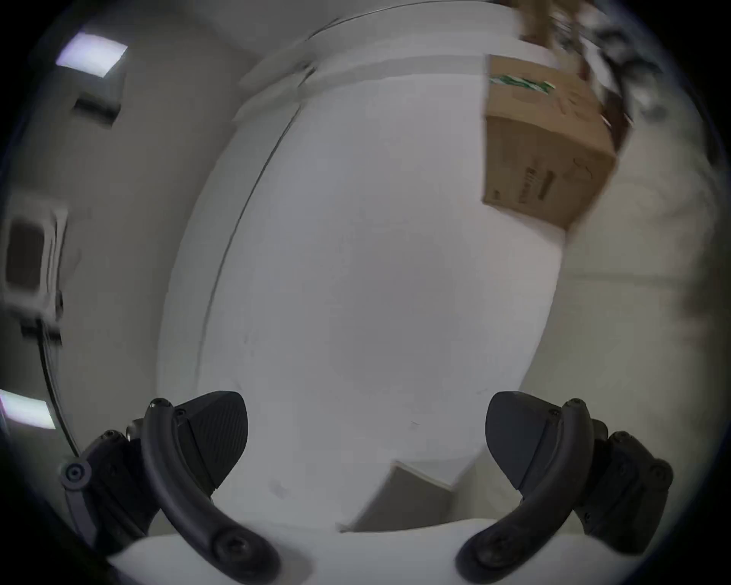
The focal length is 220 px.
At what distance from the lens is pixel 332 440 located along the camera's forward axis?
118.2 centimetres

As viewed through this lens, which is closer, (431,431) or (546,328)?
(546,328)

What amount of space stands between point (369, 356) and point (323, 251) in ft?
2.440

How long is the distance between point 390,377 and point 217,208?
9.659 feet

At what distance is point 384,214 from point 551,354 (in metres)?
1.142

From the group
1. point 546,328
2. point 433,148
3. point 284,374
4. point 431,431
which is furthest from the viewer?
point 284,374

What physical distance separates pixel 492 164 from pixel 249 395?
7.317 ft

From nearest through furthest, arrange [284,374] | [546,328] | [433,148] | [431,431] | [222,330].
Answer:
[546,328], [431,431], [433,148], [284,374], [222,330]

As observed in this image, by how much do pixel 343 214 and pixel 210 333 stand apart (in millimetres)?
1880

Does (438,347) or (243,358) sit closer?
(438,347)

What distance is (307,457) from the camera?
4.048 feet

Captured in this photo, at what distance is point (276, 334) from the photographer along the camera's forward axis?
1.489 metres

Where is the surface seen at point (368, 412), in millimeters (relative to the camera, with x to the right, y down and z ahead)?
(14, 683, 1122)

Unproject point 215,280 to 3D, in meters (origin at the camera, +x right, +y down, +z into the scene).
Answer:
(-1.644, -0.143, 2.000)

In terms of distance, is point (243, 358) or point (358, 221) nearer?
point (358, 221)

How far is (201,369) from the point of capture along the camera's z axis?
76.51 inches

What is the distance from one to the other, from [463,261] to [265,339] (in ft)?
4.787

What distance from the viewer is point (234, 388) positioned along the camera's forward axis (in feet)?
5.383

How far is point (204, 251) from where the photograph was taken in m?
2.293

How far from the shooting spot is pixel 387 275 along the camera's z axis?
1.199 metres

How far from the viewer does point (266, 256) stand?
1672 millimetres

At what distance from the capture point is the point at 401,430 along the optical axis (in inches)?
40.36

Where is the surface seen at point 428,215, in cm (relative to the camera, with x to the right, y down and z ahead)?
(35.4, -44.0, 114.4)
